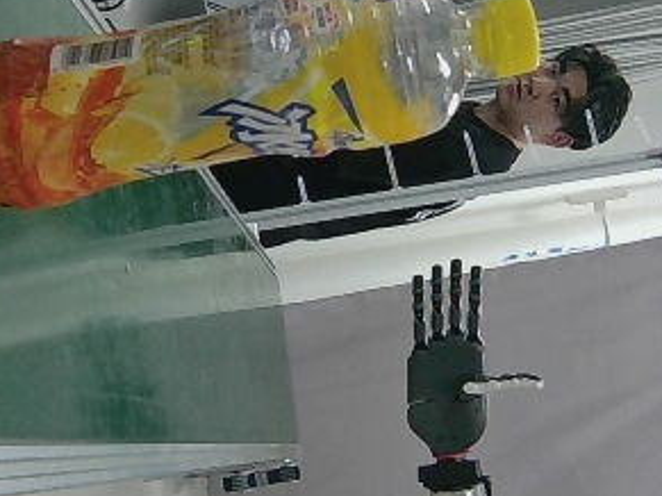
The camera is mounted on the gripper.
Where along the depth axis is the spot at column 167, row 369, counting from the camera?
Answer:
73 cm
Guess how far the spot at column 21, row 92 is from the lens.
Answer:
38 cm
Taking 100 cm as the threshold, is the spot at column 642, row 428 beyond it from the camera?
Answer:
yes
Determine the distance from the spot at column 167, row 369 to the spot at column 337, row 476.
Answer:
121 cm
please estimate depth for the spot at column 337, row 476
Answer:
189 cm
Which is nearest the camera out of the spot at column 547, row 374 and the spot at column 312, row 126?
Answer:
the spot at column 312, row 126
Let me know the depth of the spot at column 365, row 410.
Answer:
190 cm
